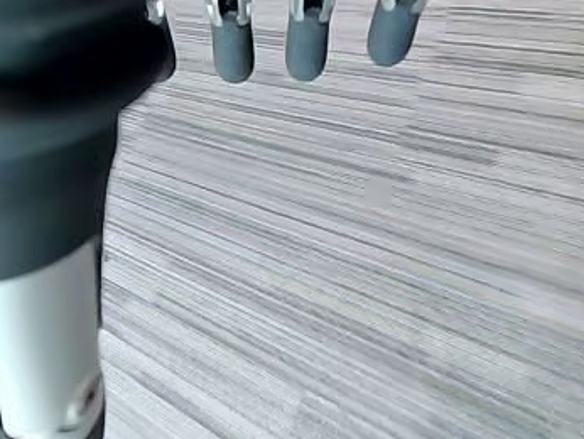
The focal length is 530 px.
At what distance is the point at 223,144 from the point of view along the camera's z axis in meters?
0.795

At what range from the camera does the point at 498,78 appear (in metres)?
0.687

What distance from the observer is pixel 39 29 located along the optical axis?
45mm

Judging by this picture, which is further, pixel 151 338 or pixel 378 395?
pixel 151 338

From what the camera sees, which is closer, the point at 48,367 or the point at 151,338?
the point at 48,367

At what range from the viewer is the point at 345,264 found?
68.0cm

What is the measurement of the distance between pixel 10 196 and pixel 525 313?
2.037 feet

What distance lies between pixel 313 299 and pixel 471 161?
0.249m

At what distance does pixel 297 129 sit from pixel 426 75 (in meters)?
0.179

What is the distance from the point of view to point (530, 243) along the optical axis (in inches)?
24.50

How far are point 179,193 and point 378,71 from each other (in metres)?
0.334

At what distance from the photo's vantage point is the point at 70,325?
66 millimetres

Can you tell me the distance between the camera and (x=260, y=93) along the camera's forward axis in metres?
0.801

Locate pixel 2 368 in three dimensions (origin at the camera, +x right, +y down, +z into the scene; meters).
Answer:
(-0.036, 0.019, 0.063)

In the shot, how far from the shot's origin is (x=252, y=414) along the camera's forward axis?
0.660 m

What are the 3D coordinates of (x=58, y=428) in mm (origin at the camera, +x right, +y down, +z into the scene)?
(-35, 31, 78)

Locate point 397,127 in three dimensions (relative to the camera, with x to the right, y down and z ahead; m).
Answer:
(0.134, -0.120, 0.712)

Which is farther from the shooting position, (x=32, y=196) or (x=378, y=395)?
(x=378, y=395)

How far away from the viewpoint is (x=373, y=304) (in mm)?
655

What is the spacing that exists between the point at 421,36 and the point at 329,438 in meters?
0.518

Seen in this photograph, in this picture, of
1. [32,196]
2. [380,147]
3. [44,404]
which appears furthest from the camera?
[380,147]

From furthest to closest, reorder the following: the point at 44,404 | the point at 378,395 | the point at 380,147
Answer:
the point at 380,147, the point at 378,395, the point at 44,404

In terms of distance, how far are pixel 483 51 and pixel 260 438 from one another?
0.546m
